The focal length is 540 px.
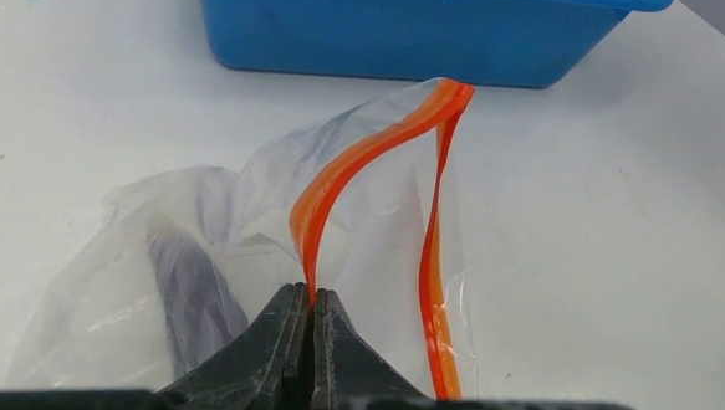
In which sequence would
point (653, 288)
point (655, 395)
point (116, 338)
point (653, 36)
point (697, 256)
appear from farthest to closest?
point (653, 36)
point (697, 256)
point (653, 288)
point (655, 395)
point (116, 338)

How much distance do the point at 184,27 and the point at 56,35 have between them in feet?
0.342

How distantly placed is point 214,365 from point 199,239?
0.288 meters

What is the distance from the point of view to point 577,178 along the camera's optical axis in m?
0.487

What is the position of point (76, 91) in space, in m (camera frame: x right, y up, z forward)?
(-0.223, 0.089, 0.412)

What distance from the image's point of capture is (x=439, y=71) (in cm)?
49.1

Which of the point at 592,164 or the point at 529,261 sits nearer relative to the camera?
the point at 529,261

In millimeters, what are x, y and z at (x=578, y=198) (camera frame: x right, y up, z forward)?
(185, 5, 475)

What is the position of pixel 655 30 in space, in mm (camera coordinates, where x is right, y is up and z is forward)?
(334, 199, 647)

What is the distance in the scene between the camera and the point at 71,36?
0.441 metres

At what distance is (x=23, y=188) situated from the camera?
357 millimetres

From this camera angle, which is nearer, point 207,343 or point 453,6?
point 207,343

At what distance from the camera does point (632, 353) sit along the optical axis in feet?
1.319

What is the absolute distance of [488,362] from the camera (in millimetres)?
370

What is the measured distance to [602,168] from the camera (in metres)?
0.501

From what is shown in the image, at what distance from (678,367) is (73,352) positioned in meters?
0.420

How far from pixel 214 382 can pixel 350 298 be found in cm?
27.8

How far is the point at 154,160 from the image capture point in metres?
0.394

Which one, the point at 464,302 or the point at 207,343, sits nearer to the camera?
the point at 207,343

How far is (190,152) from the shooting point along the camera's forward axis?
406 millimetres

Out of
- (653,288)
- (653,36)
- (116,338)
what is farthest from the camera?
(653,36)

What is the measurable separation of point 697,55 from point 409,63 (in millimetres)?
376

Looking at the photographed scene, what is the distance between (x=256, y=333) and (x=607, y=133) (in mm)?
502
